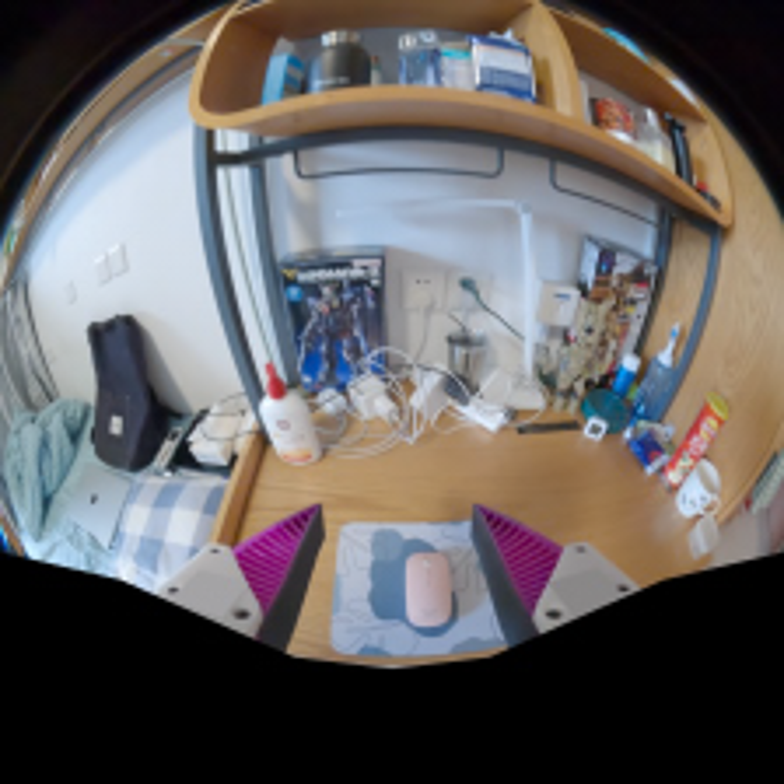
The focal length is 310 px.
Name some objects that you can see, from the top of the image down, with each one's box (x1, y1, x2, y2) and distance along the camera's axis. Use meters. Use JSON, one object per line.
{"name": "robot model box", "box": [280, 248, 385, 392], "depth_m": 0.540}
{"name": "white bottle", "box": [259, 364, 322, 466], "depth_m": 0.456}
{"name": "blue mouse pad", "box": [332, 522, 508, 658], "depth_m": 0.389}
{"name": "pink computer mouse", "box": [406, 553, 452, 626], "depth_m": 0.343}

